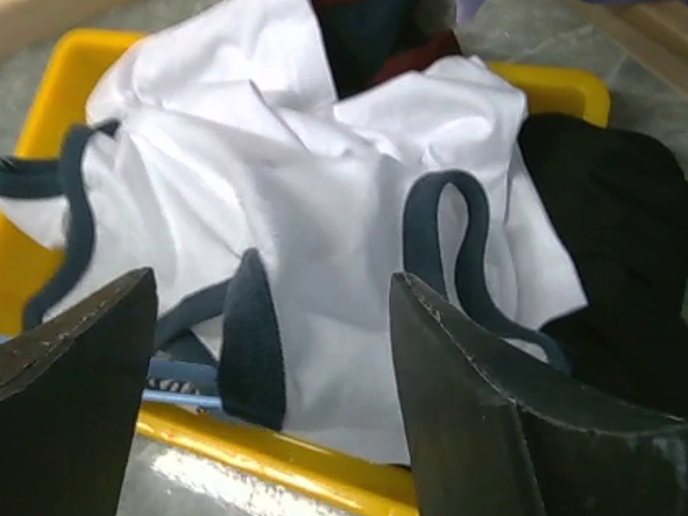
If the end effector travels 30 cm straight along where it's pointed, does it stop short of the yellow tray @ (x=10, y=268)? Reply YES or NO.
NO
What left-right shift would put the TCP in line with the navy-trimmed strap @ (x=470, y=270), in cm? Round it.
Right: 8 cm
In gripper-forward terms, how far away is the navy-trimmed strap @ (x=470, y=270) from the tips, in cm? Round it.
8 cm
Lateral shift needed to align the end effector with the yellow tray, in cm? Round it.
Left: 19 cm
